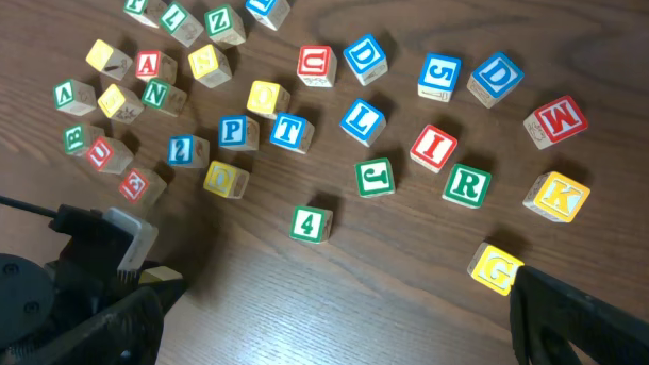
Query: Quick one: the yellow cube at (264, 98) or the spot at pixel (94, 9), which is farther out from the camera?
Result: Farther: the spot at pixel (94, 9)
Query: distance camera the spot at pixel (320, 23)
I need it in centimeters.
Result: Roughly 36.3 centimeters from the viewpoint.
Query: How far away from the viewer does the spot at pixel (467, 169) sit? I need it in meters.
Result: About 0.283 meters from the camera.
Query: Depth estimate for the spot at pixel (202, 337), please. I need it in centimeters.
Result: I'd estimate 36.6 centimeters.
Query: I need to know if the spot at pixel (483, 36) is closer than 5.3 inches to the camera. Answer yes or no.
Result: no
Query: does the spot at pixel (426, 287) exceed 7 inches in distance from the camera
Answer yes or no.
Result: yes
